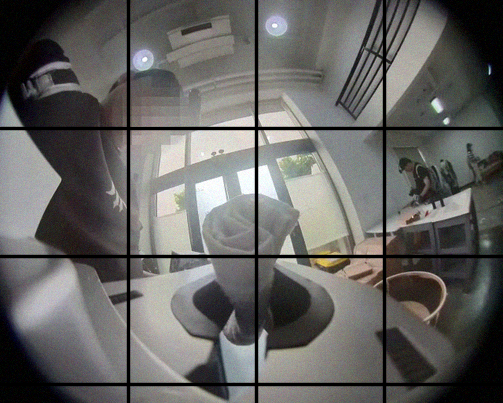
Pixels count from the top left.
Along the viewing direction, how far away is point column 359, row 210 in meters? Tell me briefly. 1.55 meters from the camera.
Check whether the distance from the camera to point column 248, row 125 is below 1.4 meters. No
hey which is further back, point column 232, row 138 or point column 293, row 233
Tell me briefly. Point column 232, row 138 is deeper.
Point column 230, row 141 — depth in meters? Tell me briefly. The depth is 2.37 meters.
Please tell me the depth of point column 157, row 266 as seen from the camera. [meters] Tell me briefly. Maybe 1.73 meters.
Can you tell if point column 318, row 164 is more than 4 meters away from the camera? No
